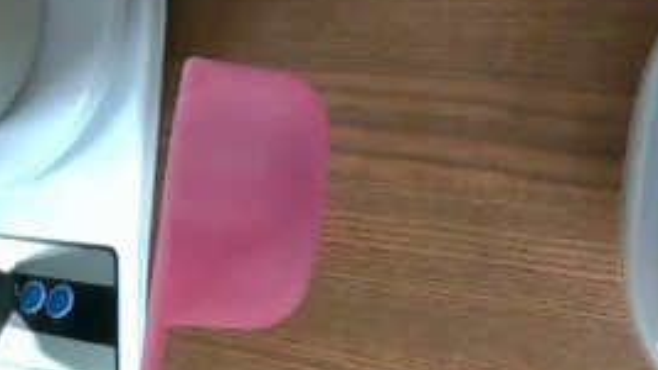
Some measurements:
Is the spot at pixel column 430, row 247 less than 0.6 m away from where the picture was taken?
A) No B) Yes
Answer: B
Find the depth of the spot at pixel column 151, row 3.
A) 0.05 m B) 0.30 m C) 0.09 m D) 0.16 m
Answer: B
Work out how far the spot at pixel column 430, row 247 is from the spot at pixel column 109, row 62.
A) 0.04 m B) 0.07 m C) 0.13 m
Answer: C
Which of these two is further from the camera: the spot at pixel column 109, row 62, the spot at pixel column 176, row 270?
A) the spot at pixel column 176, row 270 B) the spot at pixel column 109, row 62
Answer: B
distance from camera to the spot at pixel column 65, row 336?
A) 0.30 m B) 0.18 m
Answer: A
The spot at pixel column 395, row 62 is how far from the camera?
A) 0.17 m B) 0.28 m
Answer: B
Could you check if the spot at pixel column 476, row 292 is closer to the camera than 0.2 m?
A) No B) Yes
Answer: A
